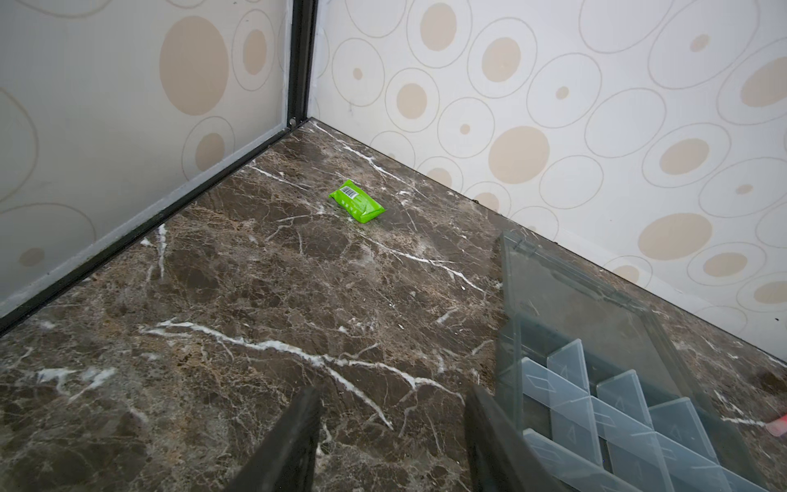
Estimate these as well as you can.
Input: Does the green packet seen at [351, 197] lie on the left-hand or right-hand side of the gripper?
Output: Left
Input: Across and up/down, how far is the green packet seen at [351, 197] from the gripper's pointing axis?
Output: 2.1 inches to the left, 1.4 inches down
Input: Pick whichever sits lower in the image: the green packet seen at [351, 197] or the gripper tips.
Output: The gripper tips
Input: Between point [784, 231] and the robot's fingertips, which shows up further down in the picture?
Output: The robot's fingertips
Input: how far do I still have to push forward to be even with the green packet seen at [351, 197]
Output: Approx. 13.1 inches
